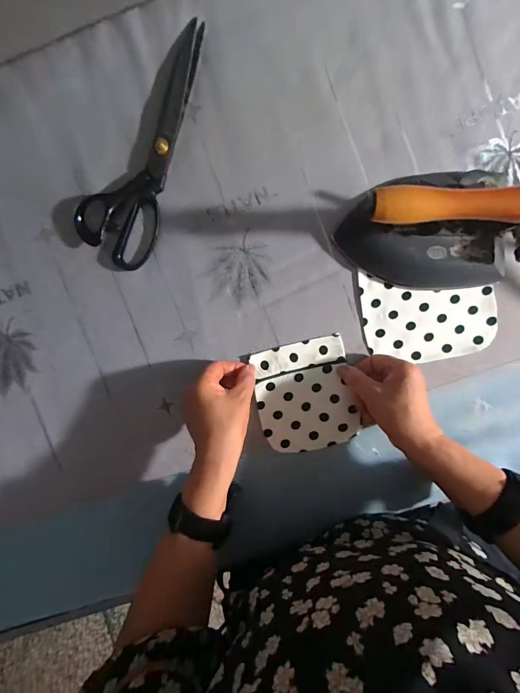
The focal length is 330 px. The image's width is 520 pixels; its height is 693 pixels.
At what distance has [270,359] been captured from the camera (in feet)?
1.383

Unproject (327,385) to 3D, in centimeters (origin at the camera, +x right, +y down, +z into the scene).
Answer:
(8.5, 4.9, 42.1)

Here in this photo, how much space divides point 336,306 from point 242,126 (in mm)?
248

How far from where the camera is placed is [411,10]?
390mm

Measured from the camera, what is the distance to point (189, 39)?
397mm

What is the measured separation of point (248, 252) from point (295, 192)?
9.2 cm

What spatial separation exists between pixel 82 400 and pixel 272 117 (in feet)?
1.412

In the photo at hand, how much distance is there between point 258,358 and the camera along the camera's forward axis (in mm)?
423

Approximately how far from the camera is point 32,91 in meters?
0.414

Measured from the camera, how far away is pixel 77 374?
0.439 metres

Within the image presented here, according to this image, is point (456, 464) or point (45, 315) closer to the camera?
point (456, 464)

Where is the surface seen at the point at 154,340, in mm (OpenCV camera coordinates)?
(-136, -7, 431)

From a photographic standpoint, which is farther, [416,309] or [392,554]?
[416,309]

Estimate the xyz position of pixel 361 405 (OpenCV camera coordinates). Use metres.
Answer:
(0.116, 0.068, 0.382)

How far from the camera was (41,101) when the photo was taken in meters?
0.417

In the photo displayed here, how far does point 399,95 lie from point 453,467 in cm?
42.2

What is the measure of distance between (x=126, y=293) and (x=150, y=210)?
0.356ft

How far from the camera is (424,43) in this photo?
0.393 meters

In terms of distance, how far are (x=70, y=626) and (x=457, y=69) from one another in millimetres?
1984

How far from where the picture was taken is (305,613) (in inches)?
8.98
